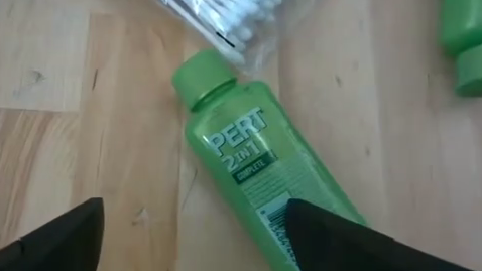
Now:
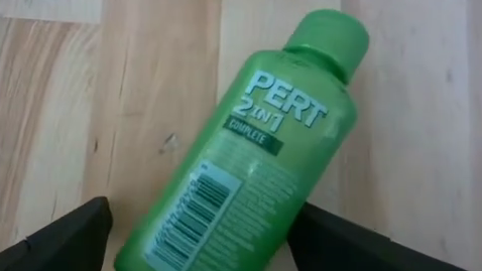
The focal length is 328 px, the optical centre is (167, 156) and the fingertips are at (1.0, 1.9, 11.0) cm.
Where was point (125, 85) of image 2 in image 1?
[101, 165]
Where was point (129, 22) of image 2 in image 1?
[102, 112]
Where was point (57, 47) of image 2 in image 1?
[42, 133]
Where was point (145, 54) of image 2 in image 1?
[116, 139]
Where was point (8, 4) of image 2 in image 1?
out of view
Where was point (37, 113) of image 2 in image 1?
[24, 190]
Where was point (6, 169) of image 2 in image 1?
out of view
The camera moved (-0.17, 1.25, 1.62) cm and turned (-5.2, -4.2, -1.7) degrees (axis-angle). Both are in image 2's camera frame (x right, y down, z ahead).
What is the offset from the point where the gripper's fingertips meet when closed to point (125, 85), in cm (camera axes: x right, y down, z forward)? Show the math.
In image 1: (101, 165)
Lens distortion: small
Without the rotation = (101, 165) rotated by (5.2, 4.2, 1.7) degrees = (126, 134)
Disparity in y = 134 − 85 = 49 px
Pixels from centre = 134 − 156 = -22 px
Depth = (focal length × move down − pixels from centre × move ahead) / disparity = (328 × 1.25 − (-22) × 1.62) / 49 = (410 − (-35.64)) / 49 = 445.64 / 49 = 9.1 cm
Right of the camera = (x − centre x) × depth / focal length = (125 − 167) × 9.1 / 328 = -1.2 cm
Down from the camera = (y − centre y) × depth / focal length = (85 − 156) × 9.1 / 328 = -2.0 cm
Offset = (right, down, depth) − fingertips = (-1.2, -2.0, 9.1) − (1.0, 1.9, 11.0) = (-2.2, -3.9, -1.9) cm
Would the fingertips close on that exact spot? no
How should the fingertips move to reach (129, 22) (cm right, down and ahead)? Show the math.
In image 1: (102, 112)
Lens distortion: small
Without the rotation = (102, 112) rotated by (5.2, 4.2, 1.7) degrees = (128, 80)
Disparity in y = 80 − 22 = 58 px
Pixels from centre = 80 − 156 = -76 px
Depth = (focal length × move down − pixels from centre × move ahead) / disparity = (328 × 1.25 − (-76) × 1.62) / 58 = (410 − (-123.12)) / 58 = 533.12 / 58 = 9.2 cm
Right of the camera = (x − centre x) × depth / focal length = (129 − 167) × 9.2 / 328 = -1.1 cm
Down from the camera = (y − centre y) × depth / focal length = (22 − 156) × 9.2 / 328 = -3.8 cm
Offset = (right, down, depth) − fingertips = (-1.1, -3.8, 9.2) − (1.0, 1.9, 11.0) = (-2.1, -5.7, -1.8) cm
Would the fingertips close on that exact spot? no
